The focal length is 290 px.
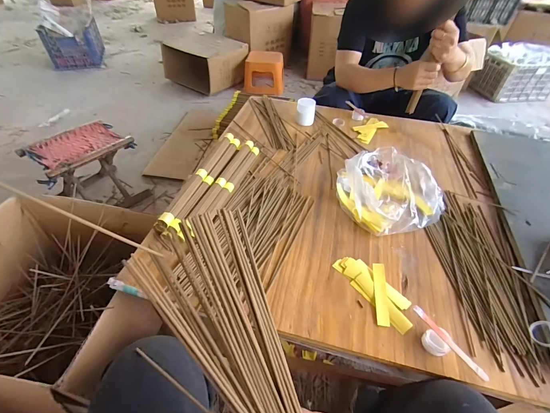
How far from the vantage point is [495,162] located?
0.750 m

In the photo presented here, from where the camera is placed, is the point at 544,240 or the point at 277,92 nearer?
the point at 544,240

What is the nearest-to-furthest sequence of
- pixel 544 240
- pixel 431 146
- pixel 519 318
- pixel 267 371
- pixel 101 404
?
pixel 267 371, pixel 101 404, pixel 519 318, pixel 544 240, pixel 431 146

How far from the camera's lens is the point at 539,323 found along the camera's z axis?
0.453 meters

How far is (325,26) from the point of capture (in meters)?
1.900

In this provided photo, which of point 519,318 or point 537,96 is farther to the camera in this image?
point 537,96

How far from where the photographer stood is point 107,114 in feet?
5.672

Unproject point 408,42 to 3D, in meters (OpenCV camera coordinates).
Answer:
(0.473, -0.580, 1.013)

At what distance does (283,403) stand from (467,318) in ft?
1.188

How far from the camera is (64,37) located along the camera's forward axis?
1977 millimetres

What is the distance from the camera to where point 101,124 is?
1.176 meters

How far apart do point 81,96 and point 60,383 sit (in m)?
1.957

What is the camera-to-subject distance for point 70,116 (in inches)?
65.68

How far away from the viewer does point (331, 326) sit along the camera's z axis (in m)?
0.458

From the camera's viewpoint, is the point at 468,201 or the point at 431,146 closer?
the point at 468,201

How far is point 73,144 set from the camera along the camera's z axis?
1049 mm

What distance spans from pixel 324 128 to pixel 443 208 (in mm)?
404

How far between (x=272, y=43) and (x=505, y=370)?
2229 millimetres

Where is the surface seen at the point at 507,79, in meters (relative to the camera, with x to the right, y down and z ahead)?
(1.503, -0.822, 1.850)

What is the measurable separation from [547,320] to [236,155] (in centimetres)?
67.0

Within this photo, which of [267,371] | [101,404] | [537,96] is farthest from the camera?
[537,96]

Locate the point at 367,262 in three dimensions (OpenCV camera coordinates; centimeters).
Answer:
(17.7, 10.7, 54.5)

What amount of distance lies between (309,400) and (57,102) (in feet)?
6.935
